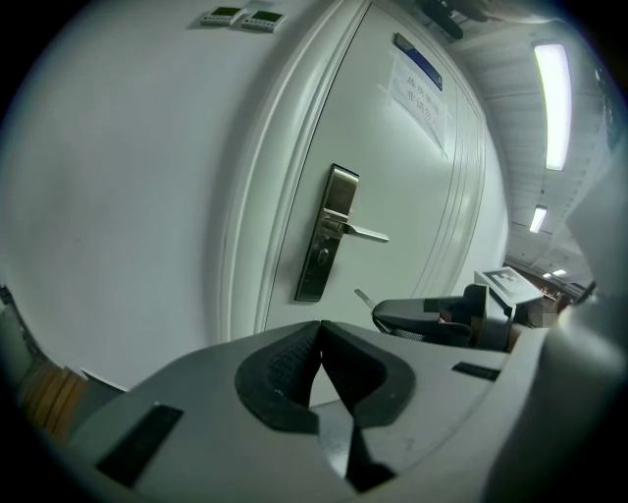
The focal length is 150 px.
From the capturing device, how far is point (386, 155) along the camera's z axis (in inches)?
12.73

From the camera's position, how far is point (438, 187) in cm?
42.7

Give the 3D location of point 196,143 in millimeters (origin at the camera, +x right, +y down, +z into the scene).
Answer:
(-214, -190, 186)

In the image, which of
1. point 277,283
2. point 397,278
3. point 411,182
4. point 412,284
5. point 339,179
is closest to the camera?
point 339,179

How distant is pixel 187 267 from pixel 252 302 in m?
0.154

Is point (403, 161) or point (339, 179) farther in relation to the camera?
point (403, 161)

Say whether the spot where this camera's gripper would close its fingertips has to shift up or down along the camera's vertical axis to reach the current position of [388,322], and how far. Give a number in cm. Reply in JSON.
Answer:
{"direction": "down", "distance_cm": 3.3}

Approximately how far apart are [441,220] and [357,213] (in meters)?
0.421

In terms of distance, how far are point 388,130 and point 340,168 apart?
0.194 meters

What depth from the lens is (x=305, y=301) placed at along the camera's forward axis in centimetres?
36.5

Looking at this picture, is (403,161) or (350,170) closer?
(350,170)

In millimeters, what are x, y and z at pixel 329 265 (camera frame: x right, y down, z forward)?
(29, 36, 347)

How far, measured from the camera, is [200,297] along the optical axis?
0.262 m

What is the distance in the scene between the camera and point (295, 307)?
0.364 m

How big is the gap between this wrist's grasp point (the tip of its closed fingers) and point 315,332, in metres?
0.020

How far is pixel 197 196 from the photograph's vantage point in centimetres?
21.5

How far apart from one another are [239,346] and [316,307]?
342mm

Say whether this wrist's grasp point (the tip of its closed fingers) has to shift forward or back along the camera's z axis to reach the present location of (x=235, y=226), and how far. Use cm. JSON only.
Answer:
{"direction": "forward", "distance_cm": 12.6}

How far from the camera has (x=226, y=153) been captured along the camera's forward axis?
0.206 metres

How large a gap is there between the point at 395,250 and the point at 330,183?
0.292m

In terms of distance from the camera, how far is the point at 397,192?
0.368 meters

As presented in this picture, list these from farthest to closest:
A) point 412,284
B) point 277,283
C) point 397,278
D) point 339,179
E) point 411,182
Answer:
point 412,284 > point 397,278 > point 411,182 > point 277,283 > point 339,179

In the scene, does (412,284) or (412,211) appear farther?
(412,284)

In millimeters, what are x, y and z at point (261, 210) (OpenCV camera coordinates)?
(-101, -72, 255)

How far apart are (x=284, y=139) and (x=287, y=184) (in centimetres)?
8.3

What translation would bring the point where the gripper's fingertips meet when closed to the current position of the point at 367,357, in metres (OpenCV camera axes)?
(0.017, -0.001, -0.048)

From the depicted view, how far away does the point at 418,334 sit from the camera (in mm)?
138
